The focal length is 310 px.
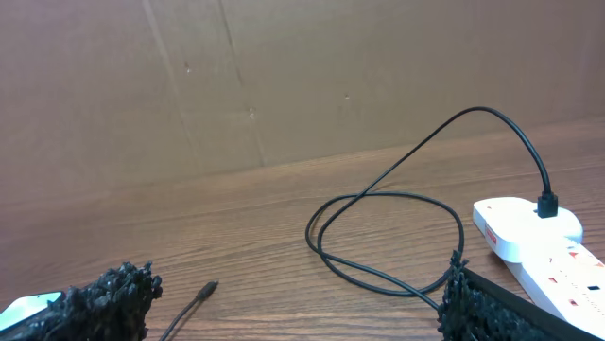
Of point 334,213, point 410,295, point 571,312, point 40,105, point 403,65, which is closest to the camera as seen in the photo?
point 571,312

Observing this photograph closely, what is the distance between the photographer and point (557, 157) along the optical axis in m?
0.459

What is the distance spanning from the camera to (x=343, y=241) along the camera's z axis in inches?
15.44

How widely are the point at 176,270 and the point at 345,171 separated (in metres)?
0.320

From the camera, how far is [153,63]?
60.0cm

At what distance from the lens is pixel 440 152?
1.812ft

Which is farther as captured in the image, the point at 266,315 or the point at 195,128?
the point at 195,128

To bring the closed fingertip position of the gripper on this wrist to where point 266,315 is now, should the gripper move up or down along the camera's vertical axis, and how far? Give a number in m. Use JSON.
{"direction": "down", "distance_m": 0.116}

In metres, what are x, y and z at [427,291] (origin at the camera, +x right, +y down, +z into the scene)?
(0.125, 0.119, 0.298)

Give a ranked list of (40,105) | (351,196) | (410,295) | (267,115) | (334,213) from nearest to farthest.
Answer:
(410,295) < (334,213) < (351,196) < (267,115) < (40,105)

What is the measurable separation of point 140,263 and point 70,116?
435 mm

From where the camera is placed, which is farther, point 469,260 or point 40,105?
point 40,105

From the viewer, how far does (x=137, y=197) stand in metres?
0.659

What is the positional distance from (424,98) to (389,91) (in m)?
0.067

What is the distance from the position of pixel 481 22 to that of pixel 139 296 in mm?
620

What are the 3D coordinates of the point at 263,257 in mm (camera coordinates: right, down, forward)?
(-47, 113, 396)

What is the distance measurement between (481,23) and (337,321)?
0.524m

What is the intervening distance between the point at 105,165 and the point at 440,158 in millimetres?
717

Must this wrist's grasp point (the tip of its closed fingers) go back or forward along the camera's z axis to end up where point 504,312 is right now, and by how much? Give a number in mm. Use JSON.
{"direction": "back", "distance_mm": 26}

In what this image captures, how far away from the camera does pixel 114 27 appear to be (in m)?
0.581

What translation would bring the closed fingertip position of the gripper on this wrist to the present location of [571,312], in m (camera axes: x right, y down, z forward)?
(0.203, 0.072, 0.133)

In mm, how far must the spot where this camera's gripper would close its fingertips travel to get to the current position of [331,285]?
255

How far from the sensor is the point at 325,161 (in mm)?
618

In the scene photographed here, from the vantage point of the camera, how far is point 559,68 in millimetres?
529

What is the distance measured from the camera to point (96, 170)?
2.350ft

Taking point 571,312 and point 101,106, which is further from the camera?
point 101,106

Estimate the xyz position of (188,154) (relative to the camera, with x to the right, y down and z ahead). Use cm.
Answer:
(-24.4, -3.1, 67.3)
